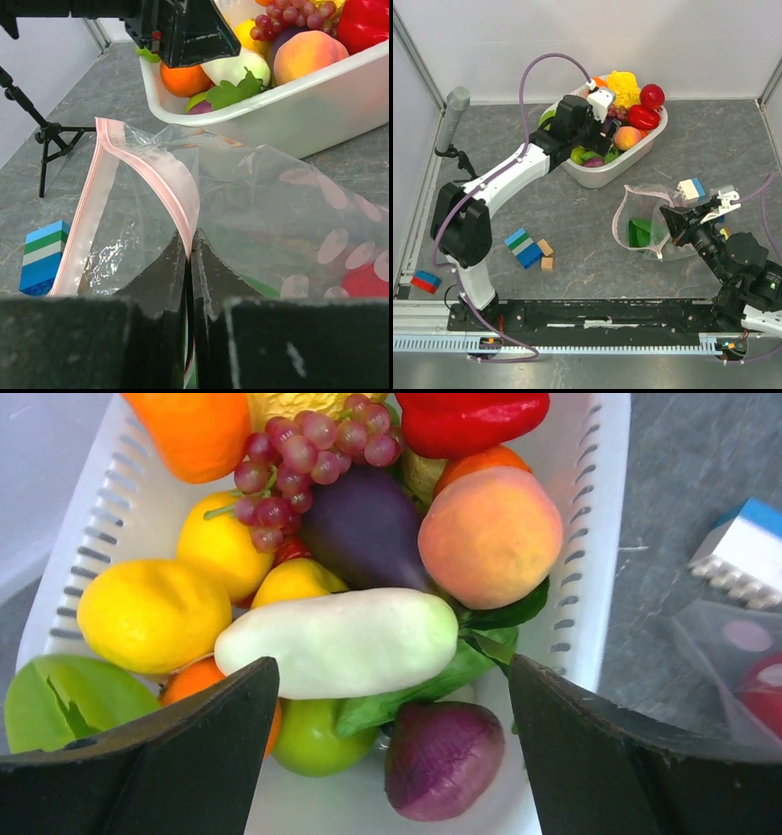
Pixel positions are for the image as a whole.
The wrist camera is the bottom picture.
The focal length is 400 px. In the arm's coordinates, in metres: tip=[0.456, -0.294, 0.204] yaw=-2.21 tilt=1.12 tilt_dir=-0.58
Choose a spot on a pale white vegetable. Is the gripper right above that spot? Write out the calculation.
Pale white vegetable: pixel (341, 641)
Spot straight below the gripper: (405, 676)
Gap right in the image ≈ -0.031 m
Gap up in the image ≈ 0.017 m
Image right, in the arm's axes = (cos(yaw), sin(yaw)) = (cos(-2.21), sin(-2.21)) = (-0.597, -0.803)
Image up, in the arm's axes = (-sin(yaw), cos(yaw)) = (0.803, -0.597)
Move = gap right × image right + gap up × image up = -0.031 × (-0.597, -0.803) + 0.017 × (0.803, -0.597) = (0.032, 0.015) m
Target = tip + move = (0.456, -0.294) + (0.032, 0.015) = (0.488, -0.279) m
Length of the move = √(0.032² + 0.015²) = 0.035 m
Lined up (within 0.02 m)? 0.035 ≥ 0.02, so no
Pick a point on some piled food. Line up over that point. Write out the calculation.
Piled food: pixel (489, 531)
Spot straight below the gripper: (405, 676)
Gap right in the image ≈ 0.043 m
Gap up in the image ≈ 0.066 m
Image right, in the arm's axes = (cos(yaw), sin(yaw)) = (cos(-2.21), sin(-2.21)) = (-0.597, -0.803)
Image up, in the arm's axes = (-sin(yaw), cos(yaw)) = (0.803, -0.597)
Move = gap right × image right + gap up × image up = 0.043 × (-0.597, -0.803) + 0.066 × (0.803, -0.597) = (0.027, -0.074) m
Target = tip + move = (0.456, -0.294) + (0.027, -0.074) = (0.483, -0.368) m
Length of the move = √(0.027² + (-0.074)²) = 0.079 m
Lined up to begin with (within 0.02 m)? 0.079 ≥ 0.02, so no
